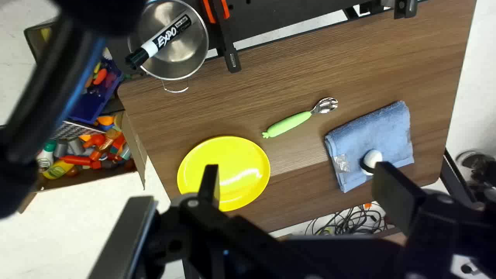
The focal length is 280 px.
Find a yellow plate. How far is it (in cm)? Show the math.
Pixel: (228, 167)
Endpoints: (186, 155), (265, 187)
Span in the image = √((265 − 186)² + (187 − 155)²) = 85 px
Actual span ≈ 18.0 cm
Distance from the camera = focal length × actual span / span in the image = 280 × 18.0 / 85 = 59.3 cm
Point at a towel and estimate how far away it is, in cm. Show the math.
Pixel: (381, 128)
Endpoints: (332, 163), (409, 130)
Span in the image = √((409 − 332)² + (163 − 130)²) = 84 px
Actual span ≈ 17.2 cm
Distance from the camera = focal length × actual span / span in the image = 280 × 17.2 / 84 = 57.3 cm
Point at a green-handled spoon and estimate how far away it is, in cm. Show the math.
Pixel: (288, 124)
Endpoints: (262, 135), (337, 100)
Span in the image = √((337 − 262)² + (135 − 100)²) = 83 px
Actual span ≈ 15.5 cm
Distance from the camera = focal length × actual span / span in the image = 280 × 15.5 / 83 = 52.3 cm
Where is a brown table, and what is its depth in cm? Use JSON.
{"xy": [271, 89], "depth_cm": 50.9}
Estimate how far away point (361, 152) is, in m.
0.599
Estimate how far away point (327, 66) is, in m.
0.507
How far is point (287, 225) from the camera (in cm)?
71.4
